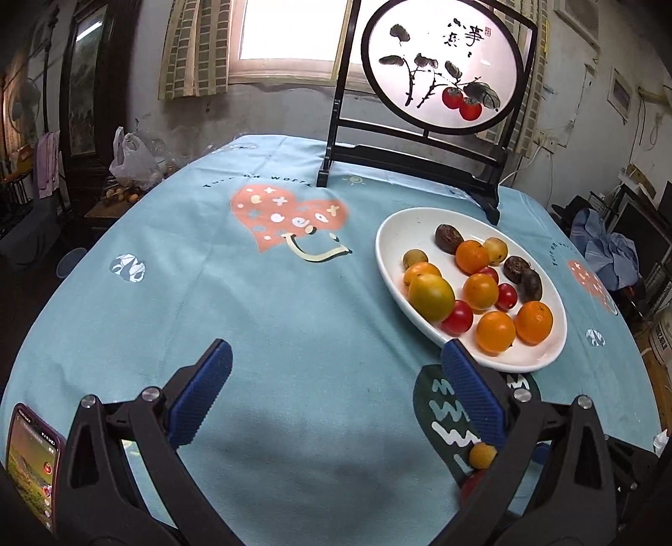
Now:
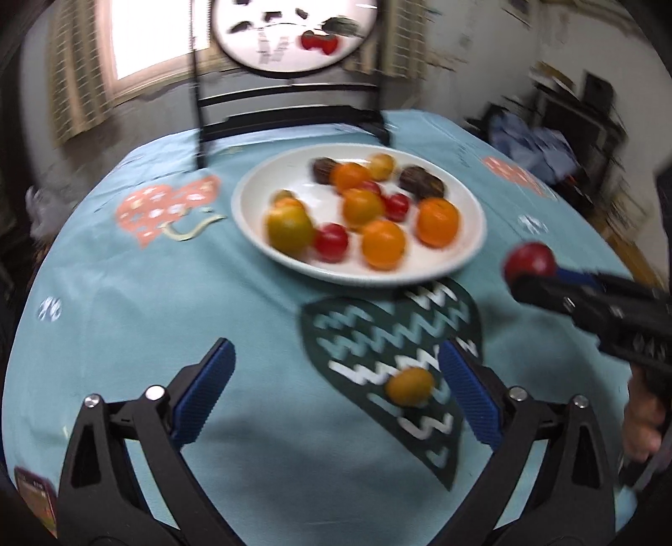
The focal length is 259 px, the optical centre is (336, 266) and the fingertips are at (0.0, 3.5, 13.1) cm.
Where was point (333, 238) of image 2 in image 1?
[461, 315]
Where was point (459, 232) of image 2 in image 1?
[548, 336]
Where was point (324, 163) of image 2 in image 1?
[450, 232]
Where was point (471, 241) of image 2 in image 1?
[555, 347]
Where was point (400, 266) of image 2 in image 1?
[501, 354]
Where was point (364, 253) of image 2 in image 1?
[477, 333]
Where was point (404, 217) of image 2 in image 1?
[511, 309]
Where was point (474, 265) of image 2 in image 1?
[548, 366]
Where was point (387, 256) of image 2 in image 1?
[498, 345]
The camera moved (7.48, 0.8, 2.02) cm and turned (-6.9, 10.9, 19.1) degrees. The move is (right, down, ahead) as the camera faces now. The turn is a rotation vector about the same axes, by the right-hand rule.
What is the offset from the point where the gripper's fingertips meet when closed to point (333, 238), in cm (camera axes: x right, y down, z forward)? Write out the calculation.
In image 1: (461, 315)
Lens distortion: too large to triangulate
Depth ≈ 20.0 cm
Right of the camera = (x - centre x) * depth / focal length = (333 - 336) * 20.0 / 259 = -0.2 cm
Down from the camera = (y - centre y) * depth / focal length = (238 - 266) * 20.0 / 259 = -2.2 cm
From the fingertips = (right, down, depth) - fingertips = (-0.2, -2.2, 20.0) - (0.0, 3.5, 13.1) = (-0.2, -5.7, 6.9) cm
Between the fingers? no
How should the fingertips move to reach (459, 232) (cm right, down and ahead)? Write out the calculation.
In image 1: (548, 336)
Lens distortion: too large to triangulate
Depth ≈ 22.0 cm
Right of the camera ≈ 11.5 cm
Down from the camera ≈ -3.1 cm
From the fingertips = (right, down, depth) - fingertips = (11.5, -3.1, 22.0) - (0.0, 3.5, 13.1) = (11.5, -6.6, 8.9) cm
Between the fingers? no
